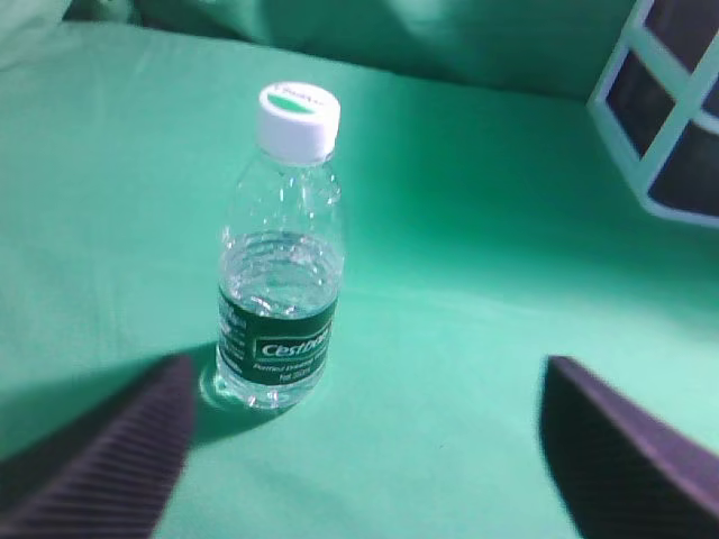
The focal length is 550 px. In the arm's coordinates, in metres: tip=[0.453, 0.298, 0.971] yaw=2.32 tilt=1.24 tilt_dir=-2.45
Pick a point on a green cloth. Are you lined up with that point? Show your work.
Green cloth: pixel (483, 282)
Spot straight below the gripper: below the image
Offset right in the image ≈ 0.121 m
Offset up in the image ≈ 0.239 m
Image right, in the arm's axes = (cos(yaw), sin(yaw)) = (cos(2.32), sin(2.32)) = (-0.681, 0.732)
Image up, in the arm's axes = (-sin(yaw), cos(yaw)) = (-0.732, -0.681)
Move = offset right × image right + offset up × image up = 0.121 × (-0.681, 0.732) + 0.239 × (-0.732, -0.681) = (-0.257, -0.074) m
Target = tip + move = (0.453, 0.298) + (-0.257, -0.074) = (0.196, 0.224) m
Distance to move = √((-0.257)² + (-0.074)²) = 0.267 m
Lined up (within 0.02 m)? 0.267 ≥ 0.02, so no
